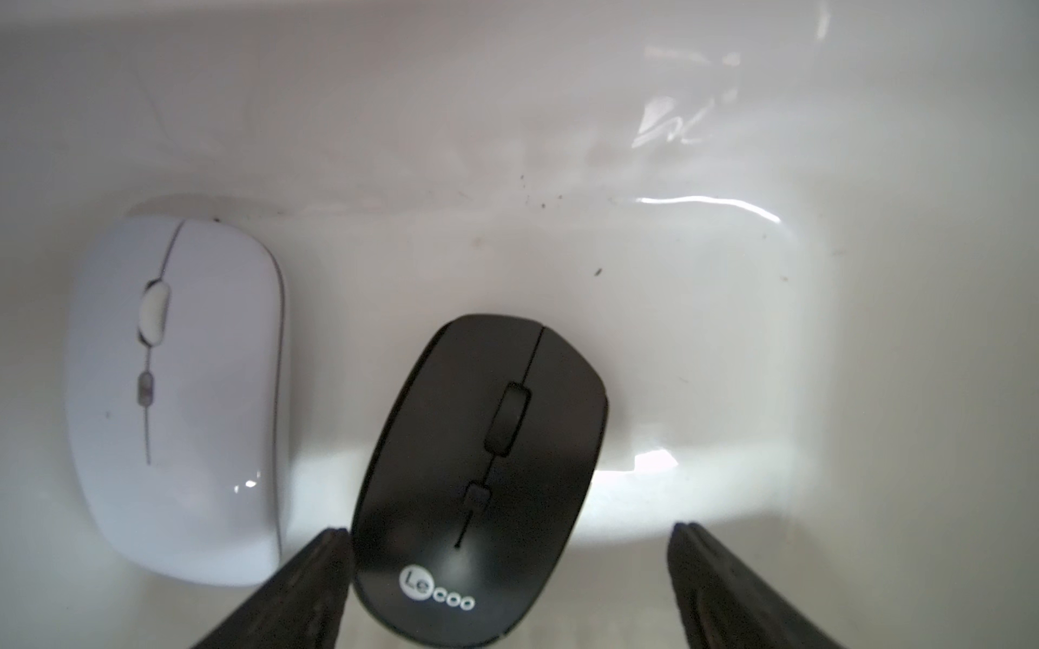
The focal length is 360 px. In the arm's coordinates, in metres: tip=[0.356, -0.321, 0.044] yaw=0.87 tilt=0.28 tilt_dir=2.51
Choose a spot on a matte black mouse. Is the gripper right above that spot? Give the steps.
Matte black mouse: at (481, 467)
Where the gripper would land: (510, 537)
Error right in the image ~ -0.007 m
Error up in the image ~ 0.018 m
Image right, in the arm's axes = (cos(yaw), sin(yaw)) = (cos(0.87), sin(0.87)) = (0.645, 0.764)
Image up, in the arm's axes = (-sin(yaw), cos(yaw)) = (-0.764, 0.645)
Move = error right * image right + error up * image up = -0.007 * (0.645, 0.764) + 0.018 * (-0.764, 0.645) = (-0.018, 0.006) m
Target = tip + move = (0.356, -0.321) + (-0.018, 0.006) = (0.338, -0.315) m
Length of the move = sqrt((-0.018)**2 + 0.006**2) = 0.019 m
Lined up (within 0.02 m)? 0.019 < 0.02, so yes
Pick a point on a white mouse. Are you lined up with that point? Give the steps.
White mouse: at (175, 352)
Where the gripper would land: (510, 537)
Error right in the image ~ -0.083 m
Error up in the image ~ 0.046 m
Image right, in the arm's axes = (cos(yaw), sin(yaw)) = (cos(0.87), sin(0.87)) = (0.645, 0.764)
Image up, in the arm's axes = (-sin(yaw), cos(yaw)) = (-0.764, 0.645)
Move = error right * image right + error up * image up = -0.083 * (0.645, 0.764) + 0.046 * (-0.764, 0.645) = (-0.089, -0.034) m
Target = tip + move = (0.356, -0.321) + (-0.089, -0.034) = (0.267, -0.355) m
Length of the move = sqrt((-0.089)**2 + (-0.034)**2) = 0.095 m
Lined up (within 0.02 m)? 0.095 >= 0.02, so no
